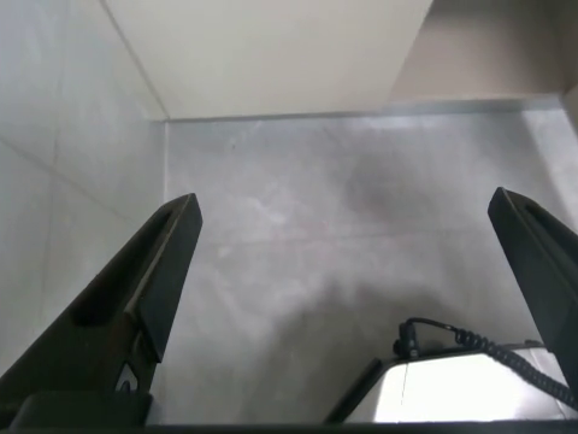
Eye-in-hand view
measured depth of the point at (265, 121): 82.9 cm
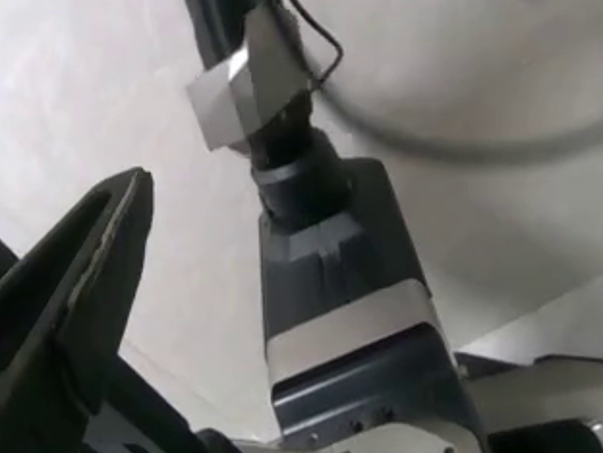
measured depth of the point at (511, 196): 86.1 cm
